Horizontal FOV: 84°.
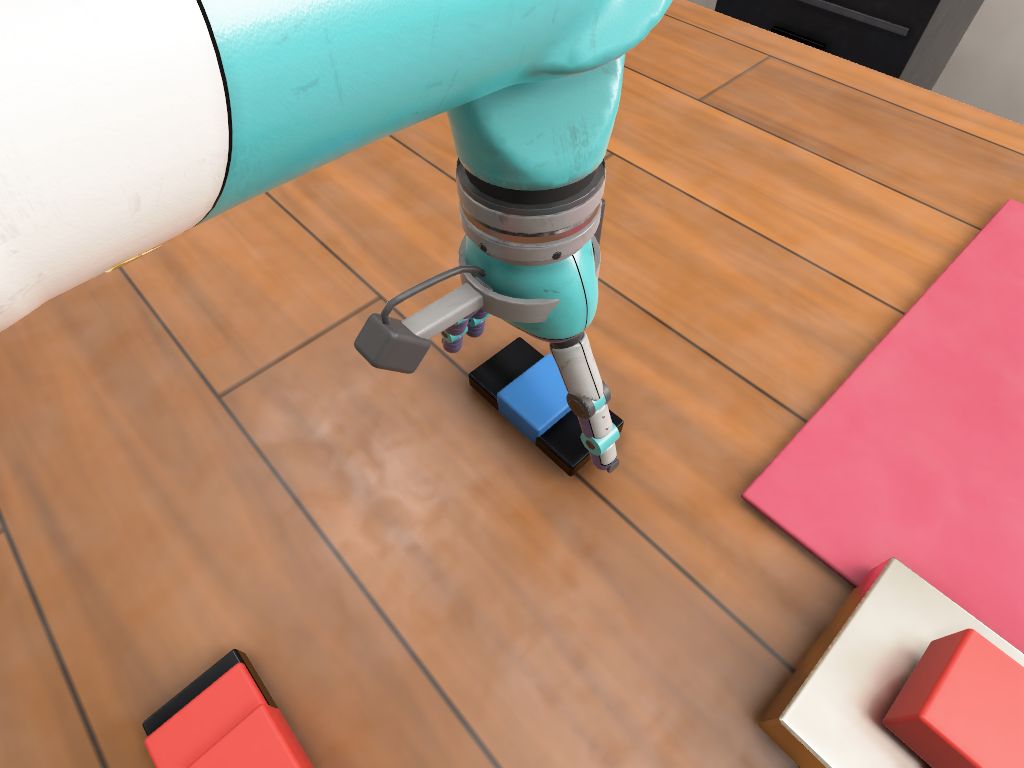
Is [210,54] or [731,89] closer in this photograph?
[210,54]

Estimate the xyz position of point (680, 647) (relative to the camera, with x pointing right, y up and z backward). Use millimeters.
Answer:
(90, -140, -300)

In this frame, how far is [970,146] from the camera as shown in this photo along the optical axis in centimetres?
55.5

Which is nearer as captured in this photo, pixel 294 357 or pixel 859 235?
pixel 294 357

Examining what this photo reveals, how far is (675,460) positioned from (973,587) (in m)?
0.17

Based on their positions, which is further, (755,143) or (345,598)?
(755,143)

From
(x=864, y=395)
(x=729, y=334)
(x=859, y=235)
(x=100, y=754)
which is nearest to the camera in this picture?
(x=100, y=754)

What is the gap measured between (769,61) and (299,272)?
58.5cm

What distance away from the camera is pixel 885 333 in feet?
1.38

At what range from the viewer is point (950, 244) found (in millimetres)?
475

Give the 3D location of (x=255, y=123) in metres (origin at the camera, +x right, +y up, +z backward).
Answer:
(-0.043, 0.043, -0.094)

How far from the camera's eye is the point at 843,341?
1.370 ft

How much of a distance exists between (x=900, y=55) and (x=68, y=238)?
1647 millimetres

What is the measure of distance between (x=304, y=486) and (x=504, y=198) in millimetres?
238

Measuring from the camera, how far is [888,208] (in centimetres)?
50.3

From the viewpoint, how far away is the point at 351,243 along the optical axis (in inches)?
19.24

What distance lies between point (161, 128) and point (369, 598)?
0.28m

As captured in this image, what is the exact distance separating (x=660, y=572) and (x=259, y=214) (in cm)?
45.2

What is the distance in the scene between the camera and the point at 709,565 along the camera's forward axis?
0.33 metres

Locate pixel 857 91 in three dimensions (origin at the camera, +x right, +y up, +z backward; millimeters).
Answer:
(377, 319, -617)

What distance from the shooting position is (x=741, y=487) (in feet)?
1.16

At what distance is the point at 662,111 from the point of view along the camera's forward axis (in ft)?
1.97

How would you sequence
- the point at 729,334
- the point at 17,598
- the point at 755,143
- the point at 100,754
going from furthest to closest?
the point at 755,143, the point at 729,334, the point at 17,598, the point at 100,754
